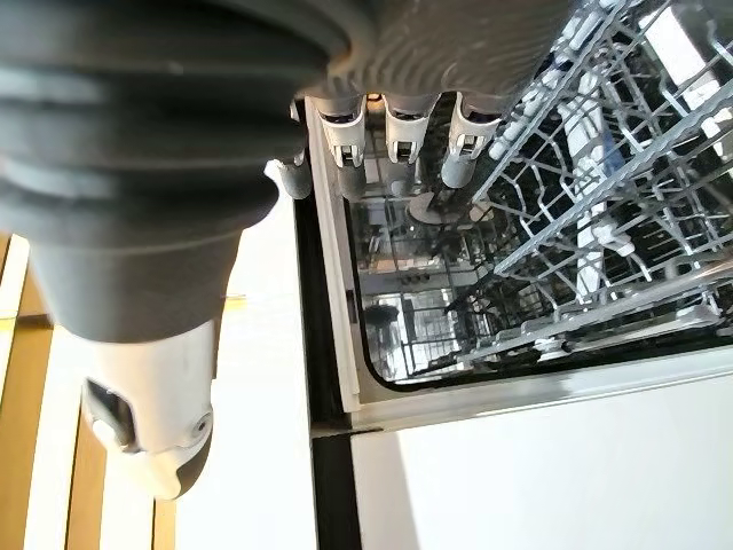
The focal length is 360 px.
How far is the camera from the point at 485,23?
0.216 feet

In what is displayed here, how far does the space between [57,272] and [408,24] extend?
7.0 centimetres

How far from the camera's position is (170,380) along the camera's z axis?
0.237ft

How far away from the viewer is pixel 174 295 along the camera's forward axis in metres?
0.06

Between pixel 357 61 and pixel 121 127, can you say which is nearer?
pixel 121 127

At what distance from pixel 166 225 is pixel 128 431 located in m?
0.05

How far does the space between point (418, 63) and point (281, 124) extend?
0.107 ft

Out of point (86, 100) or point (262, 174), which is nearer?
point (86, 100)

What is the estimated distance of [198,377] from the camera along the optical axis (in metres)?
0.08

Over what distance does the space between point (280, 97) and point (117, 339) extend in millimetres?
49

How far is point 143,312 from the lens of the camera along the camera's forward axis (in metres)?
0.06

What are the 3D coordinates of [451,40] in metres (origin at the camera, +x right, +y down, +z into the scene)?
(0.019, -0.047, 0.068)

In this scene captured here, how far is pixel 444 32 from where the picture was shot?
66 millimetres

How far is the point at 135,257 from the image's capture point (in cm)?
5.3

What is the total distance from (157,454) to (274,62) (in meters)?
0.08

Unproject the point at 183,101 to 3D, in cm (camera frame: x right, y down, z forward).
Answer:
(-2.2, -2.5, 4.8)

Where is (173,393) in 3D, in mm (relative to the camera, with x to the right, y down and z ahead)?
(-36, 21, 74)

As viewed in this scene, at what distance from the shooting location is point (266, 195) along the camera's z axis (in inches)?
2.51

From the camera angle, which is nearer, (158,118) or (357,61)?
(158,118)

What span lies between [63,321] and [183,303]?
0.065 feet

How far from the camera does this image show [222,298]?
2.80 inches
